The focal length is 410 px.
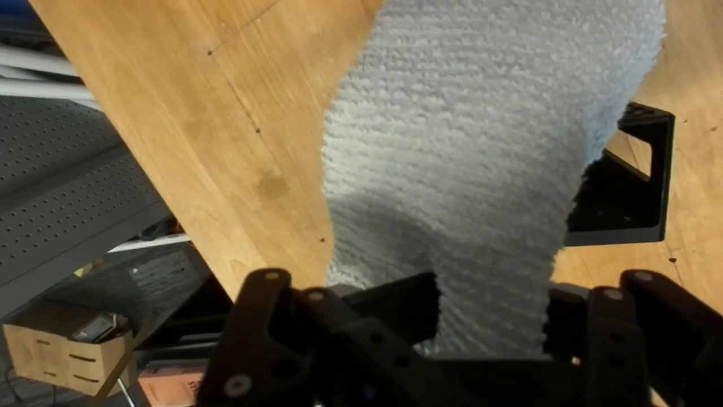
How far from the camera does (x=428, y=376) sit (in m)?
0.078

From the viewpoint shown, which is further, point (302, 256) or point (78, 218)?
point (78, 218)

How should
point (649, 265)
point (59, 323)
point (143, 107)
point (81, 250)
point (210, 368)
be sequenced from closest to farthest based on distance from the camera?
point (210, 368), point (649, 265), point (143, 107), point (81, 250), point (59, 323)

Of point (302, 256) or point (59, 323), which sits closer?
point (302, 256)

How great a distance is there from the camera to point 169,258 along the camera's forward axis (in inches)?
66.26

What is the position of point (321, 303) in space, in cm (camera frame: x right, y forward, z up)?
(-1.1, 11.0, -2.6)

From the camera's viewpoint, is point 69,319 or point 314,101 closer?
point 314,101

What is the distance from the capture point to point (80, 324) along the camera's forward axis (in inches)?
70.94

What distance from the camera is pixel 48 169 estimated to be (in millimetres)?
920

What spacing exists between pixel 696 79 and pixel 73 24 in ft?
1.921

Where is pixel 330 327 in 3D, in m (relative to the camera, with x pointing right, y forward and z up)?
(-0.008, 0.099, -0.029)

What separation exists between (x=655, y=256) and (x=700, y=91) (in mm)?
152

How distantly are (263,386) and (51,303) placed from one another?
2371 mm

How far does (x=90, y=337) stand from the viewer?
178.6cm

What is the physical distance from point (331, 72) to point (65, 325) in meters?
1.987

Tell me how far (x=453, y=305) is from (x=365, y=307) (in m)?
0.025

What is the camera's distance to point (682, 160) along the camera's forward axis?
361 millimetres

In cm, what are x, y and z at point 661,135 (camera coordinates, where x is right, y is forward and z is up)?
(16.9, 23.6, 4.0)

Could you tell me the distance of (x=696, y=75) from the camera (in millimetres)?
337

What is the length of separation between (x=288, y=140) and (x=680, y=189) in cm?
36.8

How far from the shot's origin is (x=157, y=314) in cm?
180.3

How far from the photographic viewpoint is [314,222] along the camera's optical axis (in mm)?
455

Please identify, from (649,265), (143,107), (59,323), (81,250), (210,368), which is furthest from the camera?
(59,323)
